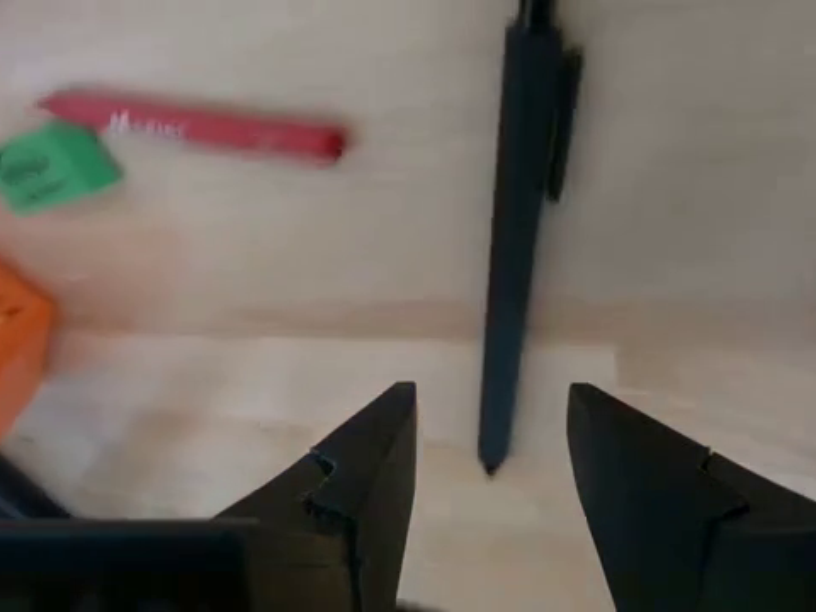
Input: To give the red crayon at x=237, y=130 more sideways clearance from the black pen at x=543, y=67, which way should the red crayon at x=237, y=130 be slid in the image, left or right?
A. right B. left
Output: B.
Input: After a quarter turn clockwise, is the black pen at x=543, y=67 above or below the red crayon at x=237, y=130?
A. below B. above
Output: A.
